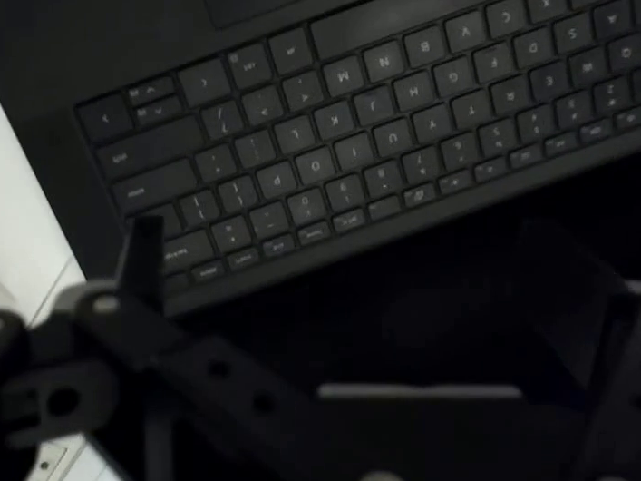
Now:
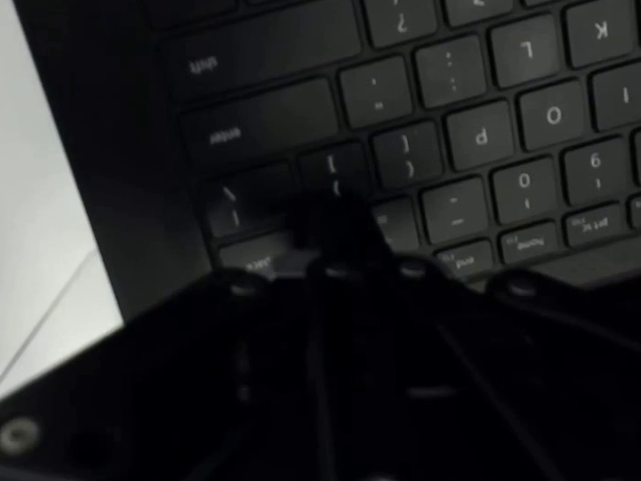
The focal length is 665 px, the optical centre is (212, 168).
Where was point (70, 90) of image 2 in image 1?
[50, 177]
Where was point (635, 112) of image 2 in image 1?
[361, 160]
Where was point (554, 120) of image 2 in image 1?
[316, 168]
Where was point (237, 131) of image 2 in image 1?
[142, 189]
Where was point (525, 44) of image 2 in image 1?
[293, 131]
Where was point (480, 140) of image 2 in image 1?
[276, 182]
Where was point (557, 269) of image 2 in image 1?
[333, 246]
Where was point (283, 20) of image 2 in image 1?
[160, 132]
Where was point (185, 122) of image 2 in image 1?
[113, 187]
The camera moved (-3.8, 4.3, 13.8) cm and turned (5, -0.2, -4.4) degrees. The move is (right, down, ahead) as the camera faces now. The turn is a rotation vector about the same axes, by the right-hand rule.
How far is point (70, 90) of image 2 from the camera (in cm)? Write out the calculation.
Match in image 1: (50, 177)
Lens distortion: small
Corrected for the turn = (50, 177) rotated by (-5, 0.2, 4.4) degrees = (49, 223)
Shift in y = 223 - 90 = 133 px
Pixels from centre = 223 - 168 = 55 px
Depth = (focal length * move down - pixels from centre * move ahead) / shift = (665 * 4.3 - 55 * 13.8) / 133 = (2859.5 - 759) / 133 = 2100.5 / 133 = 15.8 cm
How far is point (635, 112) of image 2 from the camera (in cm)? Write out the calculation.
Match in image 1: (361, 160)
Lens distortion: small
Corrected for the turn = (361, 160) rotated by (-5, 0.2, 4.4) degrees = (362, 230)
Shift in x = 362 - 635 = -273 px
Pixels from centre = 362 - 212 = 150 px
Depth = (focal length * move right - pixels from centre * move ahead) / shift = (665 * (-3.8) - 150 * 13.8) / (-273) = (-2527 - 2070) / (-273) = -4597 / (-273) = 16.8 cm
